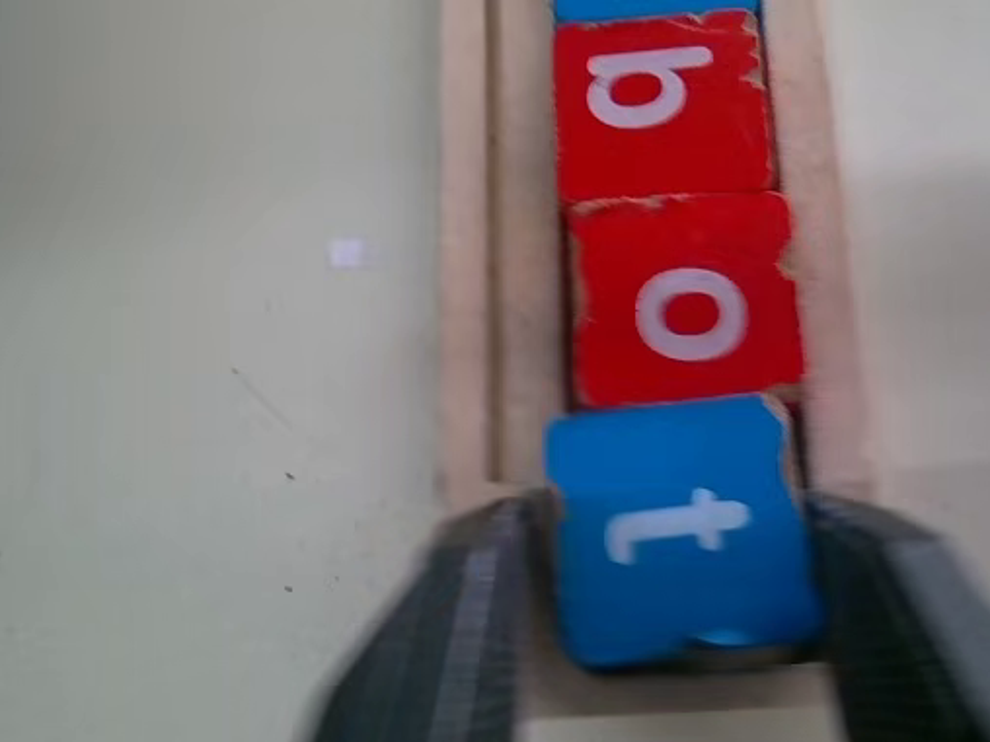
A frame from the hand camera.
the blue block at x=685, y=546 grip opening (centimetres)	2.9
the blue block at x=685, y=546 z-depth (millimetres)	91
